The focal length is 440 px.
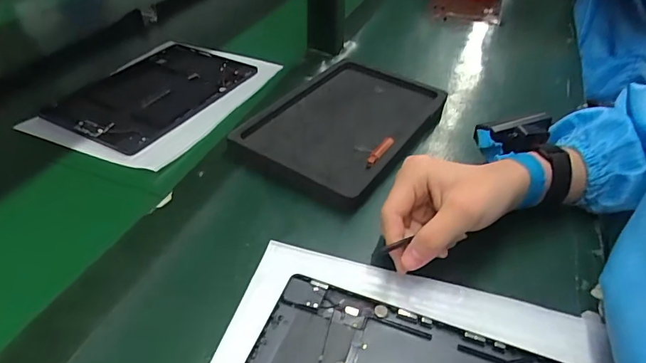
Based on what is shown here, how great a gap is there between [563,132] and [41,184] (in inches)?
20.57

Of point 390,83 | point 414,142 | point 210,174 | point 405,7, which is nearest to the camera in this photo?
point 210,174

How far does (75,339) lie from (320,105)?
1.118ft

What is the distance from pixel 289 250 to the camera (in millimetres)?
383

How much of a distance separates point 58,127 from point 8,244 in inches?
6.17

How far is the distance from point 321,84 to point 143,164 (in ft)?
0.76

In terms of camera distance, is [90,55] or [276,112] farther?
[90,55]

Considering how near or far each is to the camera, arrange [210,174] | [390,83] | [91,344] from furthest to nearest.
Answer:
[390,83]
[210,174]
[91,344]

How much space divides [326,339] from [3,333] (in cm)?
30.4

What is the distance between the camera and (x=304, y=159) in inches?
17.65

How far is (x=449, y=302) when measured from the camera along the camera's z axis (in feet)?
1.13

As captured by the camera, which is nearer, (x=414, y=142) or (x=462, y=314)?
(x=462, y=314)

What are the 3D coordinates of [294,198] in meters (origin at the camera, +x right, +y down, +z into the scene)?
(-0.028, 0.017, 0.425)

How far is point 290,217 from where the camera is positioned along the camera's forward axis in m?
0.41

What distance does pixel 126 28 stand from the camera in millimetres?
718

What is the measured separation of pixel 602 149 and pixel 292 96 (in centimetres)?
32.6

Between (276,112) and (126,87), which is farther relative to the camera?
(126,87)

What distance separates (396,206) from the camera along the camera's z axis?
353 millimetres

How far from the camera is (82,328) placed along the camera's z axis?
0.32 m

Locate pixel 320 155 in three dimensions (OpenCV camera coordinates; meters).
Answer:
(-0.003, -0.027, 0.457)

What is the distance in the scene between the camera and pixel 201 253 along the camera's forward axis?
372 mm

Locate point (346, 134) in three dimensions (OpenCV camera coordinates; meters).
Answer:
(0.026, -0.051, 0.491)

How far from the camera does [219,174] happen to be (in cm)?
44.8
